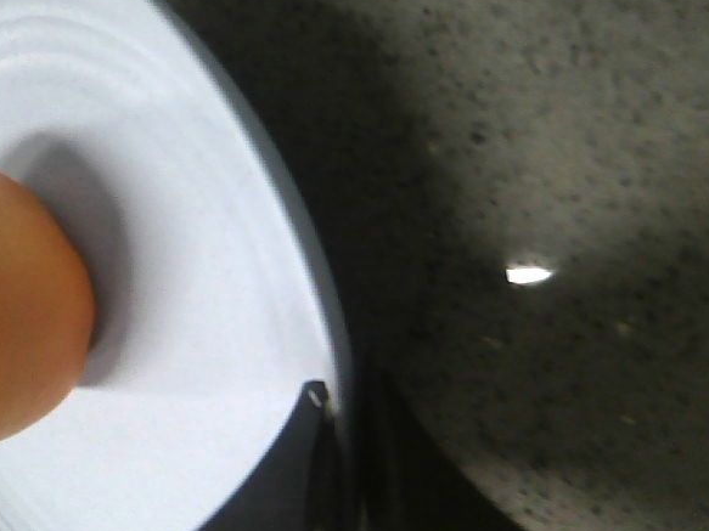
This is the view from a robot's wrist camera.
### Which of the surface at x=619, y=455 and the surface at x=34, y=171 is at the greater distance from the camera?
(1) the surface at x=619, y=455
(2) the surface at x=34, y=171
(2) the surface at x=34, y=171

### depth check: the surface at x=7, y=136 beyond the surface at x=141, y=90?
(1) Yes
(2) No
(1) Yes

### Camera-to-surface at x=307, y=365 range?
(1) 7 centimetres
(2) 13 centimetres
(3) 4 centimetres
(2) 13 centimetres

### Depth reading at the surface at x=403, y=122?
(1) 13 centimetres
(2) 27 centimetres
(1) 13 centimetres

